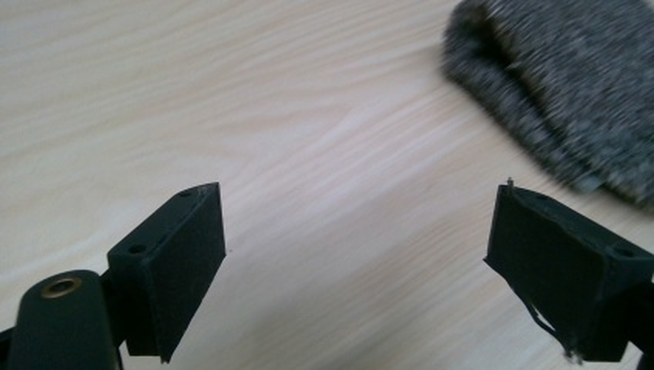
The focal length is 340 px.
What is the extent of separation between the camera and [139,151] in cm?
15.8

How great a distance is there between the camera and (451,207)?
0.149 m

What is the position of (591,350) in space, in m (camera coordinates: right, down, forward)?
(0.050, 0.031, 0.063)

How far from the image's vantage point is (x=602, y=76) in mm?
168

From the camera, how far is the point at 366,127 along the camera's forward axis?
17.1 centimetres

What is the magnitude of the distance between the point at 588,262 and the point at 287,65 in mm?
170

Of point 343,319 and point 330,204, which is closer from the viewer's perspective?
point 343,319

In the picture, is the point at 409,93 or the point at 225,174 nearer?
the point at 225,174

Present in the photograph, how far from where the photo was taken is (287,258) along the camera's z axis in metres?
0.135

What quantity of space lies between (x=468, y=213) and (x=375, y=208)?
4.1 centimetres

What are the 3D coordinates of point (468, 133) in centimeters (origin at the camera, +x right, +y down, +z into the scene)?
(7.2, -2.7, 17.1)

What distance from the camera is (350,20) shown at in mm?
216

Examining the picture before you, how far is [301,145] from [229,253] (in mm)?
61

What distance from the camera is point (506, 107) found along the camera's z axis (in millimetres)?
174

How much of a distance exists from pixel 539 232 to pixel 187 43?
0.670ft

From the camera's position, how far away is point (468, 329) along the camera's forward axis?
12.3 centimetres

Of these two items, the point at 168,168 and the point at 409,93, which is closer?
the point at 168,168
